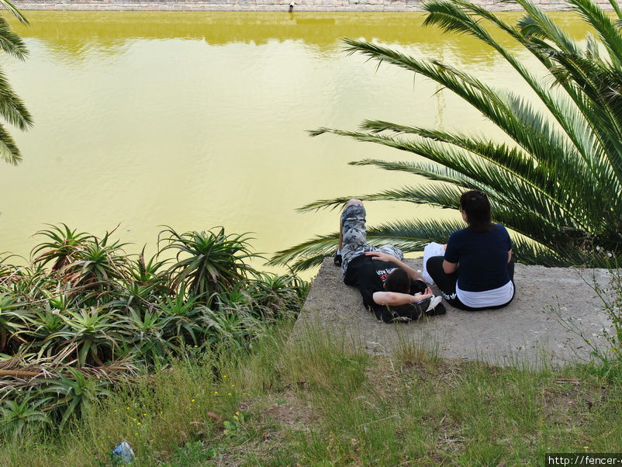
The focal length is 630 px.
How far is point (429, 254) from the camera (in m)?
5.055
